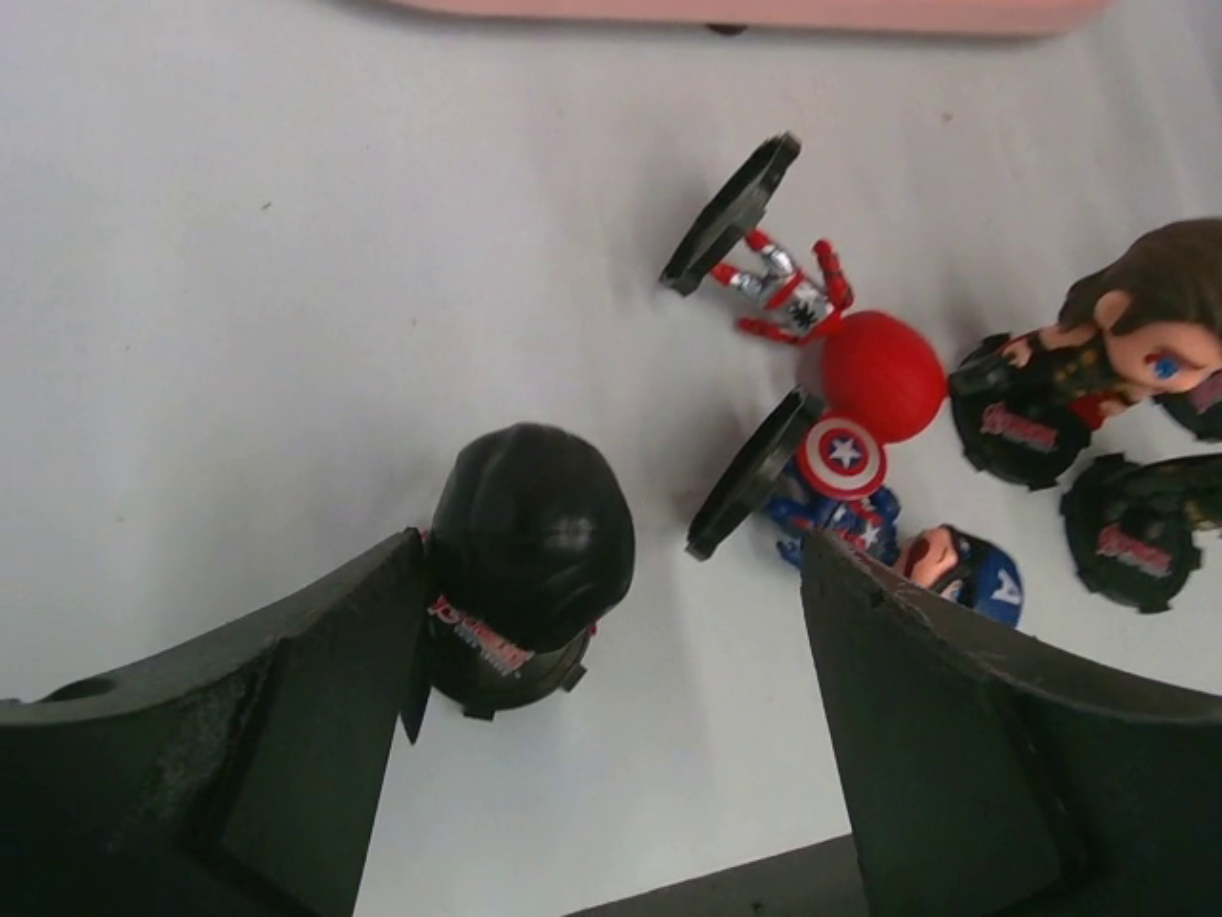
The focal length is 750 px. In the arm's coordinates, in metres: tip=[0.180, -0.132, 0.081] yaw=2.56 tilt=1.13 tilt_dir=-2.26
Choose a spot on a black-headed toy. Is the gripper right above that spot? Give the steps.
Black-headed toy: at (531, 554)
Going straight down, the gripper lands at: (608, 552)
Gap right in the picture ≈ -0.017 m
Gap up in the picture ≈ -0.003 m
Picture right, in the arm's axes = (cos(yaw), sin(yaw)) = (cos(2.56), sin(2.56)) = (-0.836, 0.549)
Picture up, in the arm's axes = (-sin(yaw), cos(yaw)) = (-0.549, -0.836)
Move = gap right × picture right + gap up × picture up = -0.017 × (-0.836, 0.549) + (-0.003) × (-0.549, -0.836) = (0.016, -0.007) m
Goal = tip + move = (0.180, -0.132) + (0.016, -0.007) = (0.196, -0.139) m
Distance to move = √(0.016² + (-0.007)²) = 0.017 m
Lined up (within 0.02 m)? 0.017 < 0.02, so yes
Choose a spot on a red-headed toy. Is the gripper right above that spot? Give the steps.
Red-headed toy: at (883, 373)
Going straight down, the gripper lands at: (608, 552)
Gap right in the picture ≈ 0.097 m
Gap up in the picture ≈ 0.062 m
Picture right, in the arm's axes = (cos(yaw), sin(yaw)) = (cos(2.56), sin(2.56)) = (-0.836, 0.549)
Picture up, in the arm's axes = (-sin(yaw), cos(yaw)) = (-0.549, -0.836)
Move = gap right × picture right + gap up × picture up = 0.097 × (-0.836, 0.549) + 0.062 × (-0.549, -0.836) = (-0.115, 0.001) m
Goal = tip + move = (0.180, -0.132) + (-0.115, 0.001) = (0.065, -0.131) m
Distance to move = √((-0.115)² + 0.001²) = 0.115 m
Lined up (within 0.02 m)? 0.115 ≥ 0.02, so no
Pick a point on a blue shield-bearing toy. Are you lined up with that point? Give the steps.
Blue shield-bearing toy: at (841, 488)
Going straight down, the gripper lands at: (608, 552)
Gap right in the picture ≈ 0.081 m
Gap up in the picture ≈ 0.027 m
Picture right, in the arm's axes = (cos(yaw), sin(yaw)) = (cos(2.56), sin(2.56)) = (-0.836, 0.549)
Picture up, in the arm's axes = (-sin(yaw), cos(yaw)) = (-0.549, -0.836)
Move = gap right × picture right + gap up × picture up = 0.081 × (-0.836, 0.549) + 0.027 × (-0.549, -0.836) = (-0.083, 0.022) m
Goal = tip + move = (0.180, -0.132) + (-0.083, 0.022) = (0.097, -0.110) m
Distance to move = √((-0.083)² + 0.022²) = 0.086 m
Lined up (within 0.02 m)? 0.086 ≥ 0.02, so no
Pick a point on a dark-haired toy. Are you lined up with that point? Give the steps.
Dark-haired toy: at (1137, 335)
Going straight down, the gripper lands at: (608, 552)
Gap right in the picture ≈ 0.152 m
Gap up in the picture ≈ 0.065 m
Picture right, in the arm's axes = (cos(yaw), sin(yaw)) = (cos(2.56), sin(2.56)) = (-0.836, 0.549)
Picture up, in the arm's axes = (-sin(yaw), cos(yaw)) = (-0.549, -0.836)
Move = gap right × picture right + gap up × picture up = 0.152 × (-0.836, 0.549) + 0.065 × (-0.549, -0.836) = (-0.163, 0.029) m
Goal = tip + move = (0.180, -0.132) + (-0.163, 0.029) = (0.017, -0.103) m
Distance to move = √((-0.163)² + 0.029²) = 0.166 m
Lined up (within 0.02 m)? 0.166 ≥ 0.02, so no
